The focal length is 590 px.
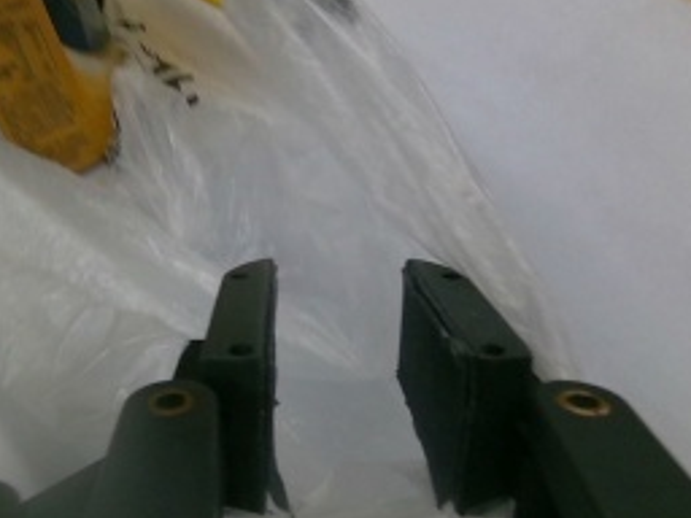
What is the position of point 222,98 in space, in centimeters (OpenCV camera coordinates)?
(-4.4, -5.8, 20.9)

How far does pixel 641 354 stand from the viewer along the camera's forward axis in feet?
0.611

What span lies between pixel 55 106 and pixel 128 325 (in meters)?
0.073

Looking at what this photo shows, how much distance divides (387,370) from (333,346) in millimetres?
17

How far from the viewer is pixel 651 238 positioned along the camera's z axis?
210 millimetres

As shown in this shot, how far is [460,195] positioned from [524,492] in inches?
5.50

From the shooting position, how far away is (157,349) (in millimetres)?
161

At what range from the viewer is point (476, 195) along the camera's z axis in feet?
0.682

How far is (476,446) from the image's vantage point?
0.259 ft

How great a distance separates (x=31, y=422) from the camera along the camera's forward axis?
0.509 feet

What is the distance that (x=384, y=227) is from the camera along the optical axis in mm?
194

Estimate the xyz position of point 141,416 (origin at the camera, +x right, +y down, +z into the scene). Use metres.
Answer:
(-0.023, 0.018, 0.065)

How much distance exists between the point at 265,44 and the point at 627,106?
0.144 meters

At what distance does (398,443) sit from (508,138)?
12.5 centimetres

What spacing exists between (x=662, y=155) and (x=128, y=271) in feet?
0.647

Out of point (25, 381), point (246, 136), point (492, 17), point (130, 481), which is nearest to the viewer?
point (130, 481)

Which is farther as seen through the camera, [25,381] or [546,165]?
[546,165]

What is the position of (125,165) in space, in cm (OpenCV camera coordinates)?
(-7.6, -3.2, 19.6)

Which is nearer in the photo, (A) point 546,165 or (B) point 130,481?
(B) point 130,481

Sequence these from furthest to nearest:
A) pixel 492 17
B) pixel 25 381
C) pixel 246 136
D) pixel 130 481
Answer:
pixel 492 17, pixel 246 136, pixel 25 381, pixel 130 481

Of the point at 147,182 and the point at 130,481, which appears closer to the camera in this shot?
the point at 130,481

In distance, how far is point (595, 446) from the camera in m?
0.065

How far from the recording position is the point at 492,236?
20.1 cm
